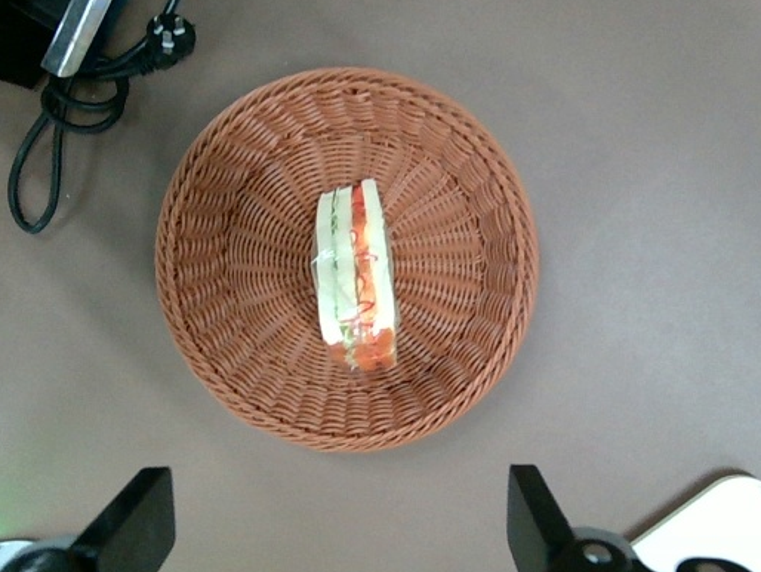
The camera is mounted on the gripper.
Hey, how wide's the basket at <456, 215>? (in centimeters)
I'd put it at 29.0 centimeters.

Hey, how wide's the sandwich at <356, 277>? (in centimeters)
I'd put it at 5.2 centimeters.

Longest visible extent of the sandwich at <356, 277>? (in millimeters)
Approximately 141 millimeters.

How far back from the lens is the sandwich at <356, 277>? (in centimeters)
Around 38.5 centimeters.

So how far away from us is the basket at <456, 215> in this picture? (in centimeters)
Somewhere near 46.6 centimeters.

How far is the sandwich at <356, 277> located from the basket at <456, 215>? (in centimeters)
12.0 centimeters or so.

